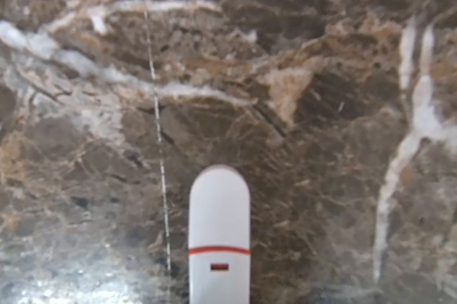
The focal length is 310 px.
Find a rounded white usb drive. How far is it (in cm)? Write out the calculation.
Location: (219, 257)
Edge pixels: (189, 270), (250, 270)
Size in the image = 250 - 189 = 61 px
Physical size ~ 1.7 cm
Distance = focal length * physical size / size in the image = 310 * 1.7 / 61 = 8.6 cm
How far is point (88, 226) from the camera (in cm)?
9.3
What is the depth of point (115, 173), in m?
0.09
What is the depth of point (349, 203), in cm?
9.2
